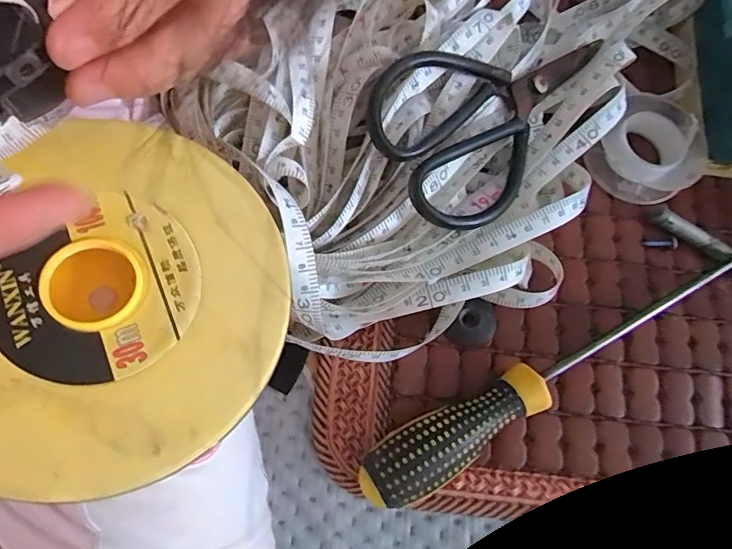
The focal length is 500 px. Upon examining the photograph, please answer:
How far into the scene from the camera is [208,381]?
18.3 centimetres

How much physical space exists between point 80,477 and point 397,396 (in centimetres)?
15.4

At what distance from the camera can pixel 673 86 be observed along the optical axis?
1.151 feet

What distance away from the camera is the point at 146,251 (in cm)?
19.4

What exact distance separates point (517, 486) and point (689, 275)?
161 mm

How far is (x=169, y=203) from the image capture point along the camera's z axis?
0.665 ft

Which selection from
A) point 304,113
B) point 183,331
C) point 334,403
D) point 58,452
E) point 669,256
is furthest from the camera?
point 669,256

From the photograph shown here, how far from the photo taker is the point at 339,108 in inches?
10.38

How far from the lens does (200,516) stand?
192 mm

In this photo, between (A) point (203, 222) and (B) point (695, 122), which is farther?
(B) point (695, 122)

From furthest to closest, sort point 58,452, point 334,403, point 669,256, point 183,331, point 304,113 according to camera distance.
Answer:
point 669,256 → point 334,403 → point 304,113 → point 183,331 → point 58,452

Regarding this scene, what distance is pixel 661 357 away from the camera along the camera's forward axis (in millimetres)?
278

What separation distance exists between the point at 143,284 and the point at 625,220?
0.27 metres

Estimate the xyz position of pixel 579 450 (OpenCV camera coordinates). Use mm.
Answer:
(108, 90, 260)

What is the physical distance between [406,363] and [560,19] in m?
0.27

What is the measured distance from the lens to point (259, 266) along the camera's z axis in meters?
0.20

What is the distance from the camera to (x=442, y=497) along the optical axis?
0.25m

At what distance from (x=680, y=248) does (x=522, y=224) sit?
0.355 ft

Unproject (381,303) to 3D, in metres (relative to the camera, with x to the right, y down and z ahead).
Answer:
(0.007, 0.015, 0.261)

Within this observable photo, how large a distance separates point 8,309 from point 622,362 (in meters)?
0.29

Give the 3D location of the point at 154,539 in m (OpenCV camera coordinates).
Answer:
(-0.080, 0.099, 0.181)

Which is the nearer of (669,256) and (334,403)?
(334,403)

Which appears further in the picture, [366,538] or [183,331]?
[366,538]
